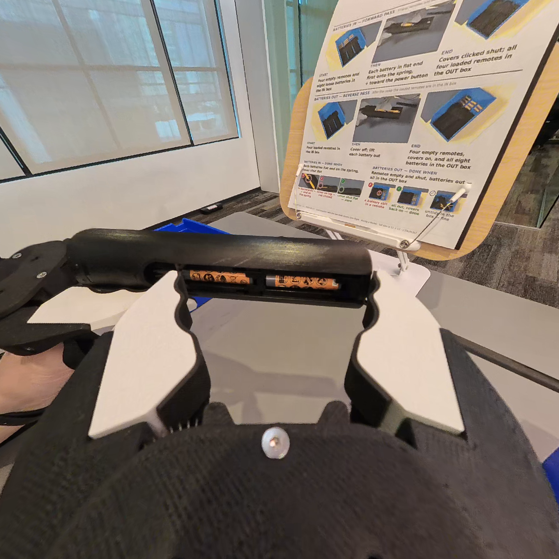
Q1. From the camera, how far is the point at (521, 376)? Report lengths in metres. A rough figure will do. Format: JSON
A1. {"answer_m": 0.30}

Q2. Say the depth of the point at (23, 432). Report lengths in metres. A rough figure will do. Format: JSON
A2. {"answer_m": 0.30}

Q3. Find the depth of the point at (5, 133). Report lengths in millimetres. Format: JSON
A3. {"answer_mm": 1818}

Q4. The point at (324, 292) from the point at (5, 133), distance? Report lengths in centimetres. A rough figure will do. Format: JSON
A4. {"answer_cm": 296}

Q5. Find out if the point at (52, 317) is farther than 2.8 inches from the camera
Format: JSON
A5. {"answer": true}

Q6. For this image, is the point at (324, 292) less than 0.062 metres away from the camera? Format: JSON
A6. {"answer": false}

